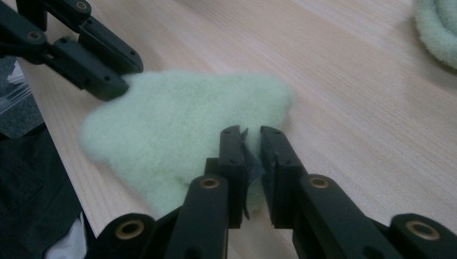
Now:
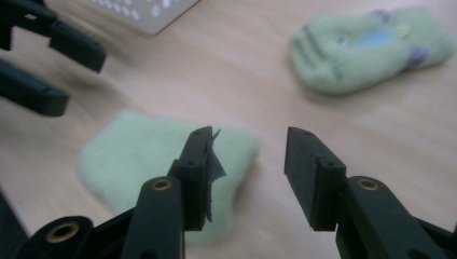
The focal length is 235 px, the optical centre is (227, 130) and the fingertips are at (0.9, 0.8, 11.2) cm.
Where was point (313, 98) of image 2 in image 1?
[441, 78]
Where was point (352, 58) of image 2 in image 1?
out of view
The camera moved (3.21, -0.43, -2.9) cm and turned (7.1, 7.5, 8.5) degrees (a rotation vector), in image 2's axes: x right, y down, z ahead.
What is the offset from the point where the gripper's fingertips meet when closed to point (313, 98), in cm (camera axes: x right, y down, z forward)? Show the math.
Match in image 1: (441, 78)
Lens distortion: small
Corrected for the turn = (441, 78) rotated by (-7.1, -7.5, -8.5) degrees = (380, 86)
Disparity in x = 380 - 313 = 67 px
Pixels from centre = 380 - 227 = 153 px
Depth = (focal length * move right - pixels from centre * move ahead) / disparity = (235 * 3.21 - 153 * (-2.9)) / 67 = (754.35 - (-443.7)) / 67 = 1198.05 / 67 = 17.9 cm
Right of the camera = (x - centre x) * depth / focal length = (313 - 227) * 17.9 / 235 = 6.6 cm
Down from the camera = (y - centre y) * depth / focal length = (98 - 130) * 17.9 / 235 = -2.4 cm
Offset = (right, down, depth) - fingertips = (6.6, -2.4, 17.9) - (0.9, 0.8, 11.2) = (5.7, -3.2, 6.7) cm
Between the fingers? no
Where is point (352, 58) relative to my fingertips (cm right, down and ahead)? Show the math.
Match in image 1: out of view, so can't triangulate
Depth by eye: about 16.1 cm
Right of the camera = (x - centre x) * depth / focal length = (352 - 227) * 16.1 / 235 = 8.6 cm
Down from the camera = (y - centre y) * depth / focal length = (58 - 130) * 16.1 / 235 = -4.9 cm
Offset = (right, down, depth) - fingertips = (8.6, -4.9, 16.1) - (0.9, 0.8, 11.2) = (7.7, -5.7, 4.9) cm
Between the fingers? no
